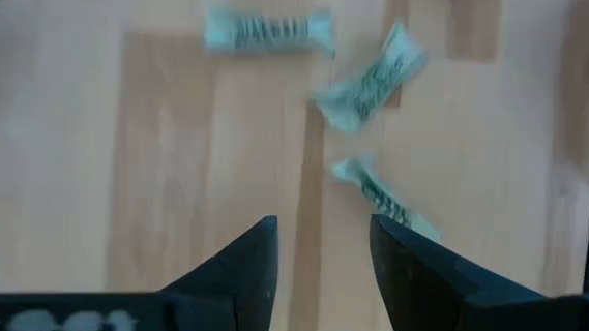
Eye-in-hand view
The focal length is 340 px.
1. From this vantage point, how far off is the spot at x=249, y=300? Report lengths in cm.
Approximately 6.4 cm.
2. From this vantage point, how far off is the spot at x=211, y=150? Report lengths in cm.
Approximately 16.2 cm.
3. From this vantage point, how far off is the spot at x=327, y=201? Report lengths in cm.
Approximately 16.2 cm.
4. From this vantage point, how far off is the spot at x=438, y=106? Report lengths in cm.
Approximately 16.2 cm.
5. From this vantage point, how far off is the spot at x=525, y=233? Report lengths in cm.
Approximately 16.3 cm.
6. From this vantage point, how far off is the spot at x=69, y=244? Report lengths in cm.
Approximately 16.1 cm.
